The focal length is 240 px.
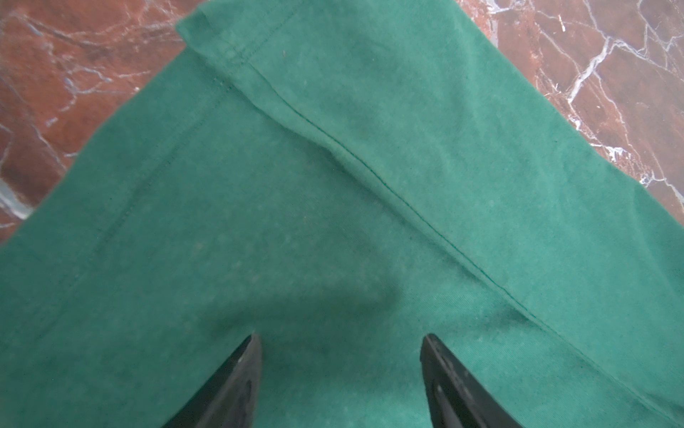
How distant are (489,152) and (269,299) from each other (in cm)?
13.1

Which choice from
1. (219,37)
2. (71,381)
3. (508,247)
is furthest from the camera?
(508,247)

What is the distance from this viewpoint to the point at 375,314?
0.110 m

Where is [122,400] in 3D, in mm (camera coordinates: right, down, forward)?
(-76, 61, 84)

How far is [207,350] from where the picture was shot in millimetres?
93

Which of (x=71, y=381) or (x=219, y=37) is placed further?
(x=219, y=37)

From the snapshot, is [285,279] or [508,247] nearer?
[285,279]

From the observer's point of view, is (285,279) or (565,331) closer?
(285,279)

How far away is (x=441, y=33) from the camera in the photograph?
13.0 centimetres

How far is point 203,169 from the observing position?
0.099m

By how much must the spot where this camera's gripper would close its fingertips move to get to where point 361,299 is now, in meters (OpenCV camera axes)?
(0.010, -0.014, 0.015)

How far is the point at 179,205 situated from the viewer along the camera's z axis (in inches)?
3.74

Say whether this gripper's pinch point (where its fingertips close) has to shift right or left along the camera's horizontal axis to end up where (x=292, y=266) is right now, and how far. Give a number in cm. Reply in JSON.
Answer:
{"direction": "left", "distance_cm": 2.0}

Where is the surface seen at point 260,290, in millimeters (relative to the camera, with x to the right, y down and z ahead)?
(-33, 30, 99)

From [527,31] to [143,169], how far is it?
9.48 inches

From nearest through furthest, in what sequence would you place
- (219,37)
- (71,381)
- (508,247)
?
1. (71,381)
2. (219,37)
3. (508,247)

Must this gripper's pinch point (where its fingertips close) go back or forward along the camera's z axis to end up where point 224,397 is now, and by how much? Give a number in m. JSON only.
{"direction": "back", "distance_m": 0.027}

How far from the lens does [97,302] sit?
85 millimetres

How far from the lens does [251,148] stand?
104mm

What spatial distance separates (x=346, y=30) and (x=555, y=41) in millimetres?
168

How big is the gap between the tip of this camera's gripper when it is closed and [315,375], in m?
0.019

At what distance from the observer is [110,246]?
3.46 inches

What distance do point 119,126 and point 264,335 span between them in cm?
9.5

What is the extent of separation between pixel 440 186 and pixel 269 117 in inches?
3.38

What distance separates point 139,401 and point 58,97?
0.355ft

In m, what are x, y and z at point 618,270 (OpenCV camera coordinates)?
(0.169, 0.033, 0.146)

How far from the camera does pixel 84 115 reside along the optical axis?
9.1cm
